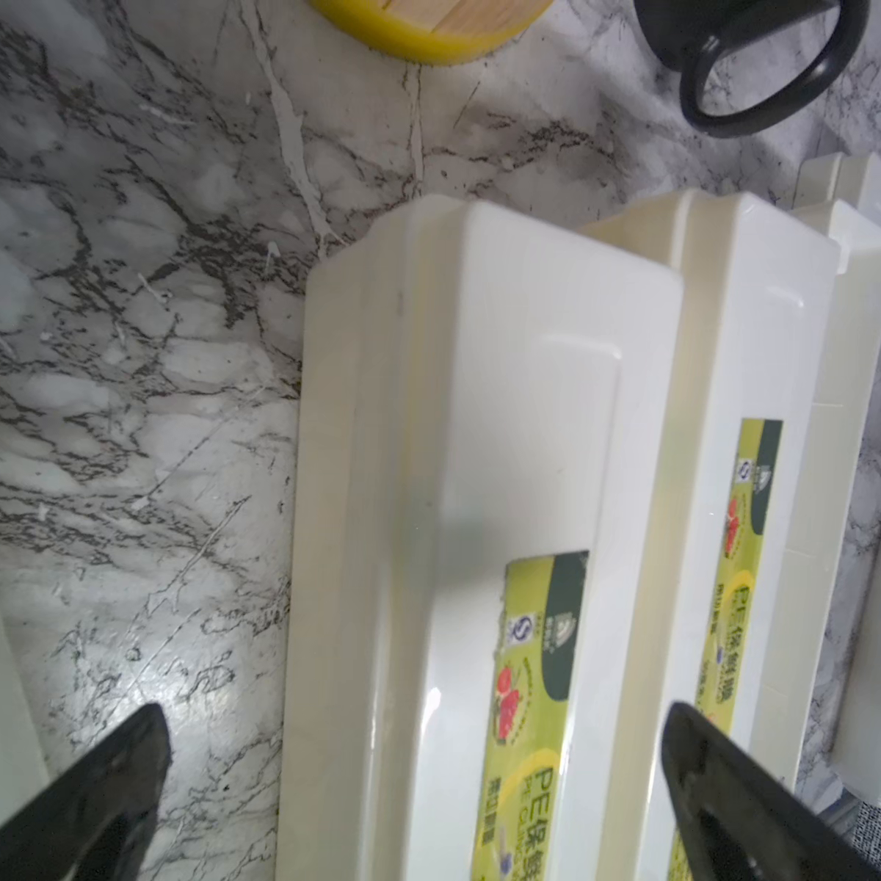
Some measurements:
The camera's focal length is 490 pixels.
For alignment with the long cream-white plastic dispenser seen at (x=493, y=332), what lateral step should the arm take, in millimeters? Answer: right by 18 mm
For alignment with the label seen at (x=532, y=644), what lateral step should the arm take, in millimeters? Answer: right by 31 mm
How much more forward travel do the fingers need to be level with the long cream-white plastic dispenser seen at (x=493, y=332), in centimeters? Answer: 3.6 cm
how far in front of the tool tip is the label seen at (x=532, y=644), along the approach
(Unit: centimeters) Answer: 2.4 cm
